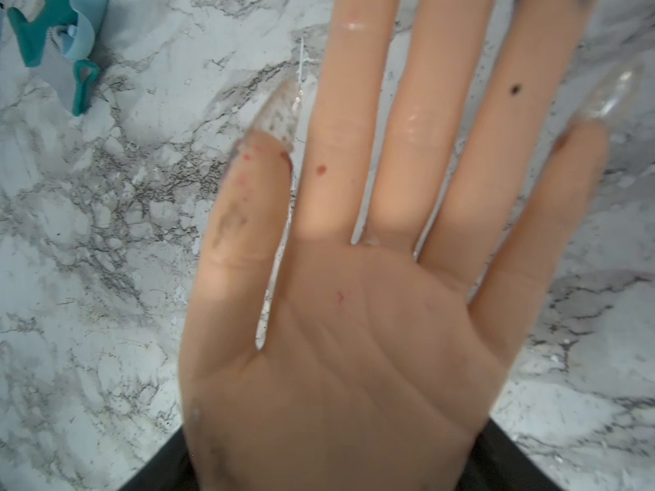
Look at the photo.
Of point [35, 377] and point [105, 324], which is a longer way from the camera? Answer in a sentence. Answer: Point [35, 377] is deeper.
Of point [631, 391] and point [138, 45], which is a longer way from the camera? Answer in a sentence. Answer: Point [138, 45] is deeper.
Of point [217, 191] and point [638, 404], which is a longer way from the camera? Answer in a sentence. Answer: Point [217, 191] is deeper.
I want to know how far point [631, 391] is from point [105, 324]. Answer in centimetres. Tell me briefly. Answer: Somewhere around 39.6 centimetres.
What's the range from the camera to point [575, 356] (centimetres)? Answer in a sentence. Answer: That's 12.7 centimetres.
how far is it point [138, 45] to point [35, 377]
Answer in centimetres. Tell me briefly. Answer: 38.3 centimetres or so.
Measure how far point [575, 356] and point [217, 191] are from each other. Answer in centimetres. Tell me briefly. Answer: Around 24.2 centimetres, point to point.
